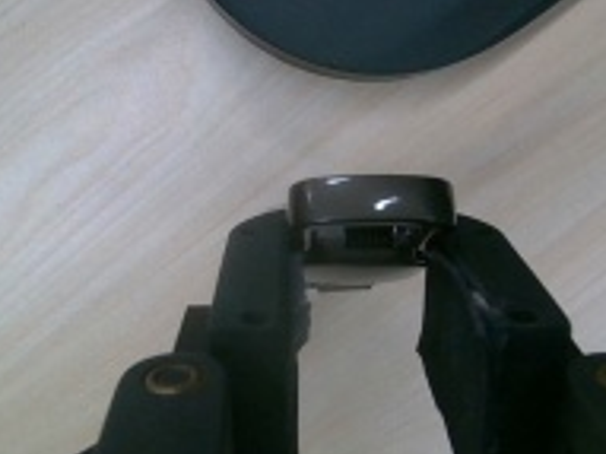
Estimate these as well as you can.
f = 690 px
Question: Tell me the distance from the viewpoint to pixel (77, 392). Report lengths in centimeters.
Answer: Close to 25.8 centimeters.

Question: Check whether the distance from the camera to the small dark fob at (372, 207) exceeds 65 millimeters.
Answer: Yes

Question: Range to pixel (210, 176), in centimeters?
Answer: The depth is 25.2 centimeters.

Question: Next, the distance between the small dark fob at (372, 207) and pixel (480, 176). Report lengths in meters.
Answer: Best guess: 0.169 meters.

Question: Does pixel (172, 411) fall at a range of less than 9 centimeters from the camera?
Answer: Yes

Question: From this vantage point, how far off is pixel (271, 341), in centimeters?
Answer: Looks like 7.7 centimeters.

